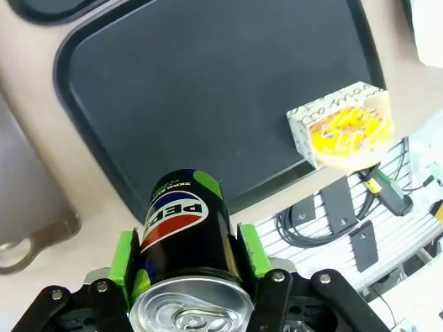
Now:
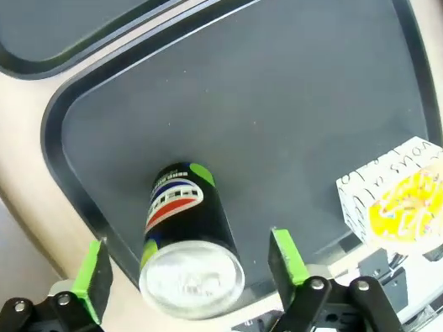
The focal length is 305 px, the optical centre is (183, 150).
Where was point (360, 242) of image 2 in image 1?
[312, 169]
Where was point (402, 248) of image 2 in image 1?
[339, 162]
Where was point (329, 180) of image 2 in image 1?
[281, 111]
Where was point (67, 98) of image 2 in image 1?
[74, 41]
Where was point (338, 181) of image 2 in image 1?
[288, 113]
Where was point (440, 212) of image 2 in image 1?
[372, 133]
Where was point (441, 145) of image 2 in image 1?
[385, 92]
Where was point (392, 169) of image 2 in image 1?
[333, 103]
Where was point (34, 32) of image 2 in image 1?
out of view
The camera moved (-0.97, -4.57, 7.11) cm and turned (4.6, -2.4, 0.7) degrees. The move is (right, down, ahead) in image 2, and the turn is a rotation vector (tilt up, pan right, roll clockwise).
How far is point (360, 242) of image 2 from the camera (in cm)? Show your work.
In image 1: (312, 169)
Lens distortion: too large to triangulate
Depth by eye ≈ 26.5 cm
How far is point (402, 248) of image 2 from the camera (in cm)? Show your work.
In image 1: (339, 162)
Lens distortion: too large to triangulate
Depth by eye ≈ 18.3 cm
